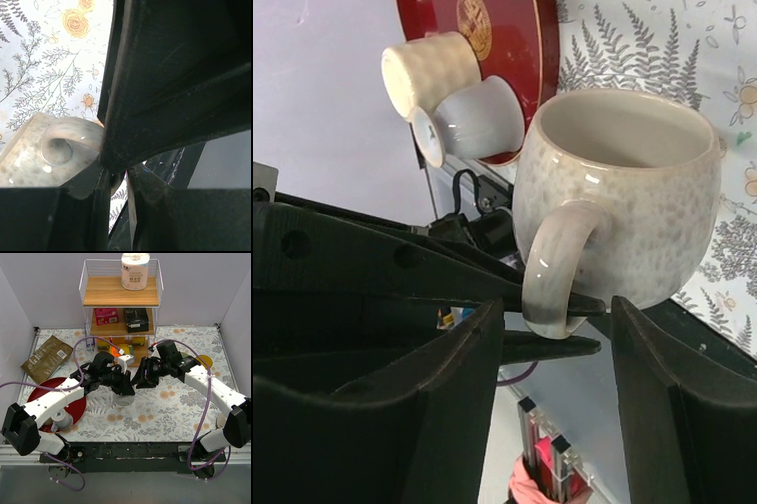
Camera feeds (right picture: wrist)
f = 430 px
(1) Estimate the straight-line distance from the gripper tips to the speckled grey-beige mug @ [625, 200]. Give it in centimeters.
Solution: Estimated at 4.5 centimeters.
